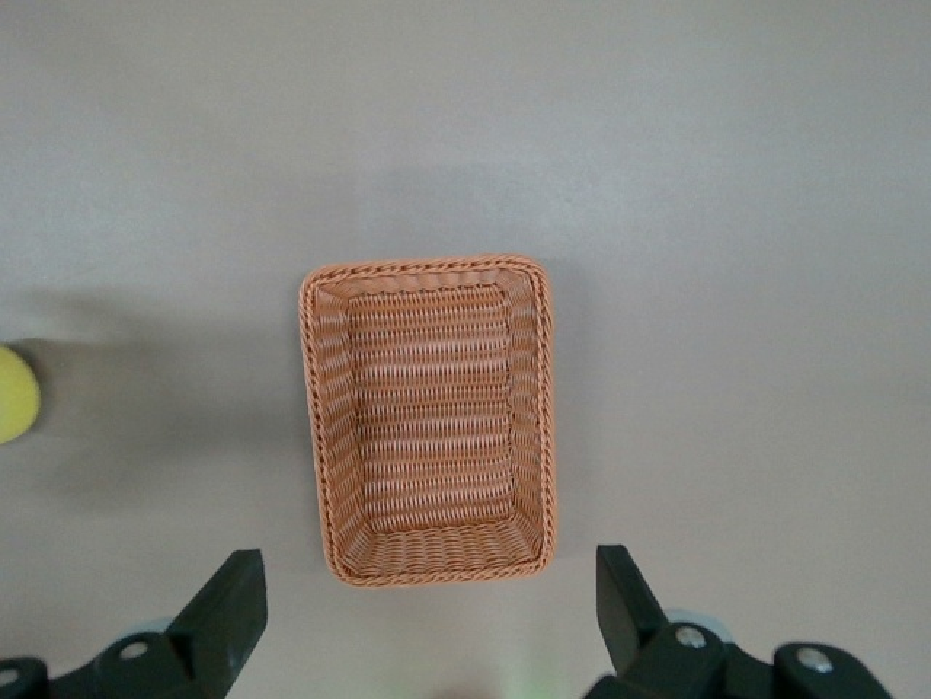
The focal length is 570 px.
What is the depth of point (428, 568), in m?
0.61
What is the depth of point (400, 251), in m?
0.60
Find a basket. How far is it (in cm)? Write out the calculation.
Position in the image: (428, 353)
Endpoints: (422, 259), (442, 582)
Size in the image = √((442 - 422)² + (582 - 259)²) = 324 px
Real size ≈ 34.0 cm
Depth = focal length × real size / size in the image = 570 × 34.0 / 324 = 59.8 cm
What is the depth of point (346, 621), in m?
0.67
